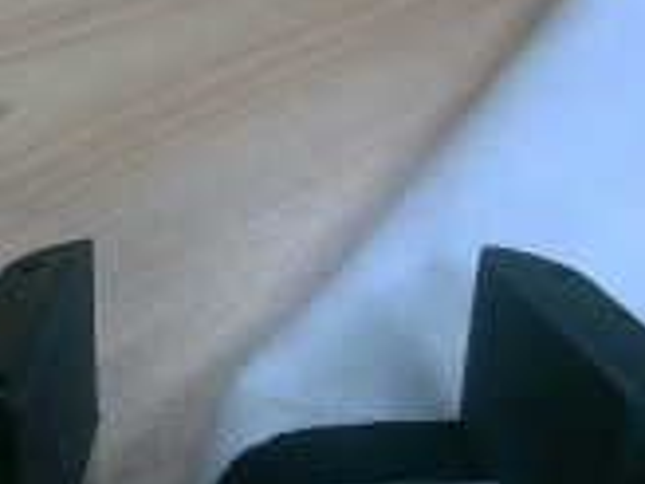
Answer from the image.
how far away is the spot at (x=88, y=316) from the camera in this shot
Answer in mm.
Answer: 97 mm
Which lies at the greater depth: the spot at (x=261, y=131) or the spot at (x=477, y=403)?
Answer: the spot at (x=261, y=131)
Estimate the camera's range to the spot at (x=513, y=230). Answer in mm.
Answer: 113 mm
